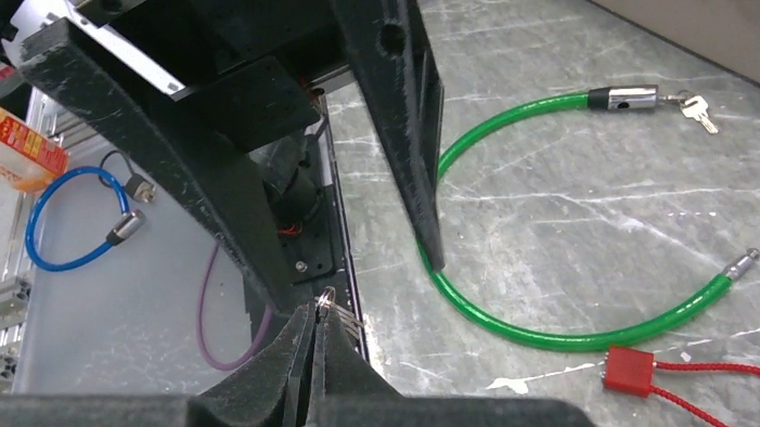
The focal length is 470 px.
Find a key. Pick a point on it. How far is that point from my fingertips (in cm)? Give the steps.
Where the fingertips would meet: at (317, 317), depth: about 14.9 cm
Key: at (693, 107), depth: about 43.5 cm
Ahead = object depth - fingertip depth = 43.5 - 14.9 = 28.6 cm
Right of the fingertips: about 34.0 cm
Down from the fingertips: about -15.9 cm
Total distance = sqrt(ahead^2 + right^2 + down^2) = sqrt(28.6^2 + 34.0^2 + (-15.9)^2) = 47.2 cm
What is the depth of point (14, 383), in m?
0.650
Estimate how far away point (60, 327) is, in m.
0.655
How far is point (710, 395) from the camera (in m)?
0.349
